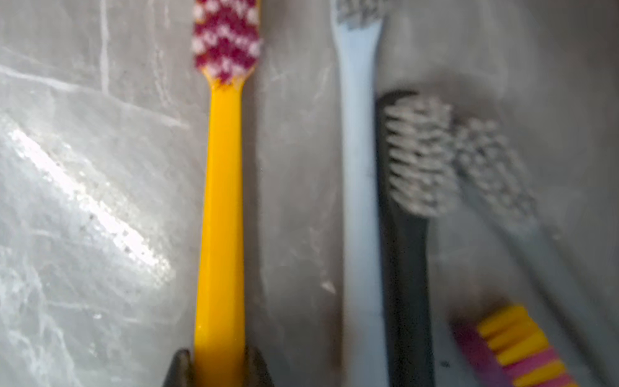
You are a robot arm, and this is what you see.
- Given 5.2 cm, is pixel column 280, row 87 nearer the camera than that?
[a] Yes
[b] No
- b
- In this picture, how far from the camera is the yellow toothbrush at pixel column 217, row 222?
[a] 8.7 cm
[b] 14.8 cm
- a
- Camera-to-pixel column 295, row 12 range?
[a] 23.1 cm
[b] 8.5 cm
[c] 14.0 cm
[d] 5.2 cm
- b
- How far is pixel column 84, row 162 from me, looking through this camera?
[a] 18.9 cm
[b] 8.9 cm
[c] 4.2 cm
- b
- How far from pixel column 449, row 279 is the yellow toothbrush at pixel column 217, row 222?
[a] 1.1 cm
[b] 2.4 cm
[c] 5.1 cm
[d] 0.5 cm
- c
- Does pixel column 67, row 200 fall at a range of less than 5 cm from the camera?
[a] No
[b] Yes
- a
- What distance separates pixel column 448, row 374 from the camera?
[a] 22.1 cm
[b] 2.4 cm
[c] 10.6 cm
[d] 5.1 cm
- c
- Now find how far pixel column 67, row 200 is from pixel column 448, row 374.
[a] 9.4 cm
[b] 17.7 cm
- a
